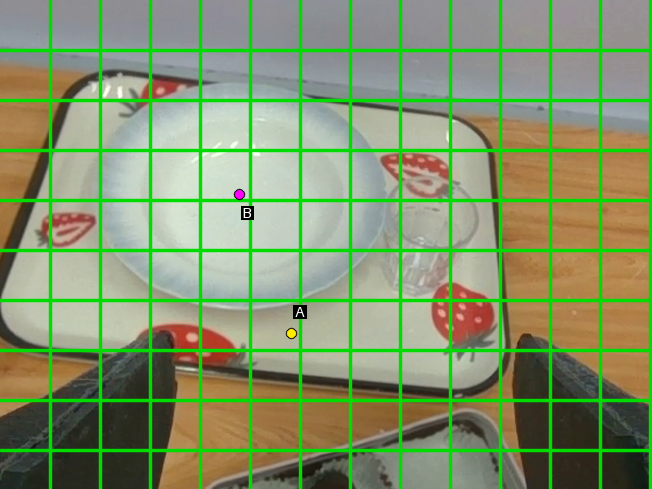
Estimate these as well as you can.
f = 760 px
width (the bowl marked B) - 205 mm
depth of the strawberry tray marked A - 525 mm
